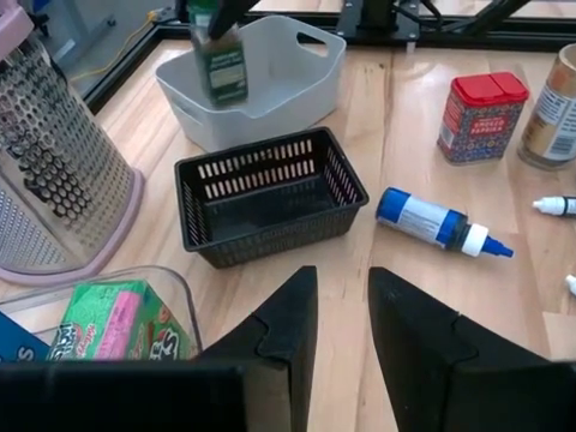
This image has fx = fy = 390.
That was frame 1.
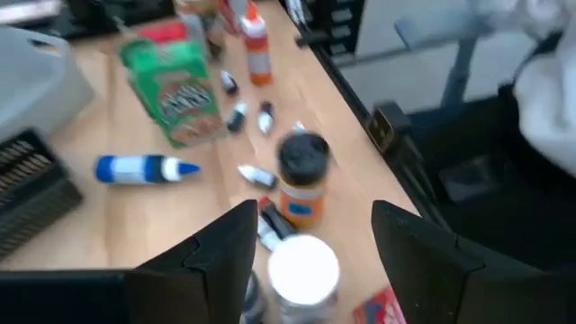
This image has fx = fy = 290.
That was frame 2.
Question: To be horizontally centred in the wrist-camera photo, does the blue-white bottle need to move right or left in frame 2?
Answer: Right

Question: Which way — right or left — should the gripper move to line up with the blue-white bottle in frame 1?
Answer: Right

